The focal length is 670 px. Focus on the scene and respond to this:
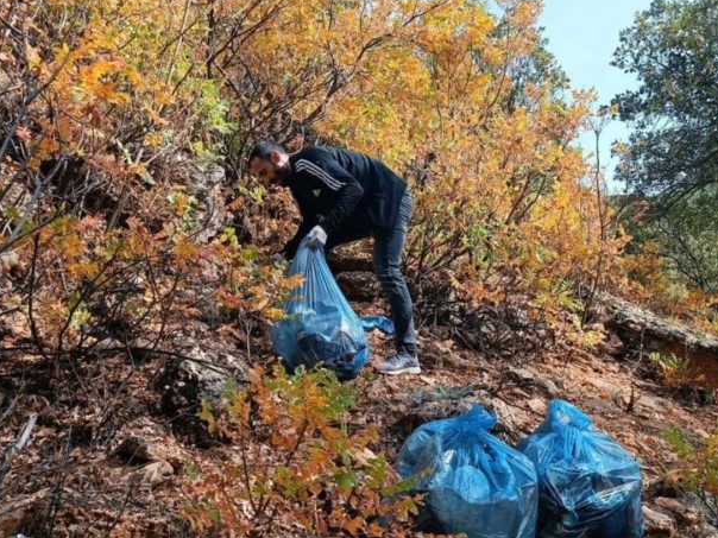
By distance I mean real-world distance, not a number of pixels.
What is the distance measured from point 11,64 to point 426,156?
2738 mm

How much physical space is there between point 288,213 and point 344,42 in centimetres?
125

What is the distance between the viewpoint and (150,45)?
330 centimetres

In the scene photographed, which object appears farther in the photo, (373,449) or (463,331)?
(463,331)

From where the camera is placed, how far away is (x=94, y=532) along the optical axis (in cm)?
199

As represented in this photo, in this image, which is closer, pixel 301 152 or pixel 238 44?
pixel 301 152

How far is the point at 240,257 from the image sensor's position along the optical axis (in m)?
2.47

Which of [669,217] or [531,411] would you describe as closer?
[531,411]

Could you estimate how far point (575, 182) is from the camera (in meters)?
4.94

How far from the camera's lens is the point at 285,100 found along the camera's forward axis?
16.1 feet

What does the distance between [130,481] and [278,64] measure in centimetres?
337

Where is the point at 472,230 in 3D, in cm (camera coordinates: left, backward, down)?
(-79, -457, -26)

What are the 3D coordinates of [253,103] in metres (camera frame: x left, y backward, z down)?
(0.77, -5.01, -1.23)

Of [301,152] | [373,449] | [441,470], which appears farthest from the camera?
[301,152]

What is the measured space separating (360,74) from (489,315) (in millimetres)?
1993

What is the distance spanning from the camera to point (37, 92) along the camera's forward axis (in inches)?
64.1

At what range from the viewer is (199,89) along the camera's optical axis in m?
3.47

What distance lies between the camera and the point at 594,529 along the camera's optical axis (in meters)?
2.22

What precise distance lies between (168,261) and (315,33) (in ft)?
7.69

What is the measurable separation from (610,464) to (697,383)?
2.96m

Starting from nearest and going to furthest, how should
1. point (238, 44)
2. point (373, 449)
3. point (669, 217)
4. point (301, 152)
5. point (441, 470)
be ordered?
point (441, 470), point (373, 449), point (301, 152), point (238, 44), point (669, 217)

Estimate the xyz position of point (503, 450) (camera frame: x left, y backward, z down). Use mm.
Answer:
(-491, -2247, 618)

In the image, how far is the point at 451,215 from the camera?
4.59 m
